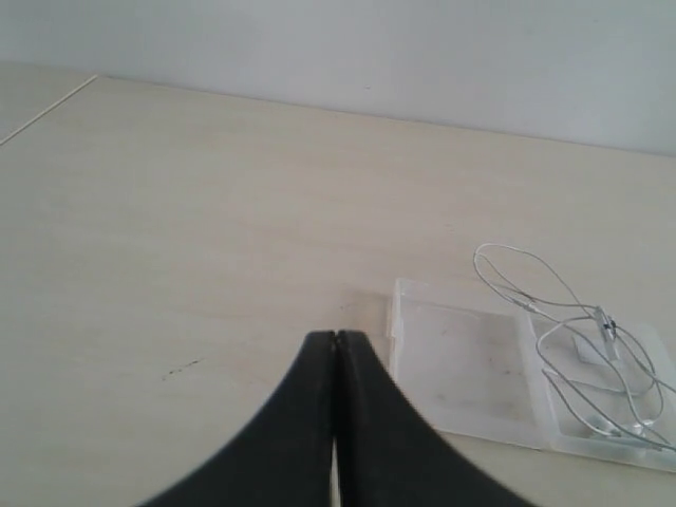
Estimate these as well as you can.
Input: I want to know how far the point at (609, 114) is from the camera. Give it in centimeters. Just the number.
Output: 64.0
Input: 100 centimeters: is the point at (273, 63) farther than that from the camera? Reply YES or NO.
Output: NO
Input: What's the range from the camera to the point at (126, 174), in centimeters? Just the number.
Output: 50.3
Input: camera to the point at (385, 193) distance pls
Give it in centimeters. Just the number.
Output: 52.3
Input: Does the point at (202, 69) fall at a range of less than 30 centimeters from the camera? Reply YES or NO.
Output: NO
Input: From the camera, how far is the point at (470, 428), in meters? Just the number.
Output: 0.312
